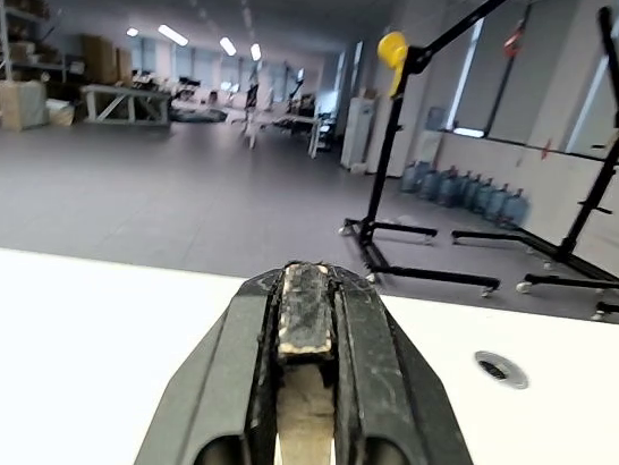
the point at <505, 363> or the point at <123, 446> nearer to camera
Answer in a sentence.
Of the point at <505, 363> and the point at <123, 446>, the camera is closer to the point at <123, 446>.
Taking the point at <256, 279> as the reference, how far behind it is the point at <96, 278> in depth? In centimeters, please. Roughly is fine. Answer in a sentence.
The range offset of the point at <96, 278> beyond the point at <256, 279> is 34 centimeters.
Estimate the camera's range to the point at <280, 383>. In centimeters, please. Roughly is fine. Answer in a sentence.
From where the picture was taken, the point at <280, 383> is about 7 centimeters away.
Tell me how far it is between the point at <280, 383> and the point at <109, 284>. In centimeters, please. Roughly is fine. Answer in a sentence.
The distance from the point at <280, 383> to the point at <109, 284> is 42 centimeters.
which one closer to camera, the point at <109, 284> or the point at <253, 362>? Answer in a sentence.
Looking at the point at <109, 284> and the point at <253, 362>, the camera sits closer to the point at <253, 362>.
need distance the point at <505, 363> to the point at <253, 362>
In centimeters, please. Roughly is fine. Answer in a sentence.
The point at <505, 363> and the point at <253, 362> sit about 42 centimeters from each other.
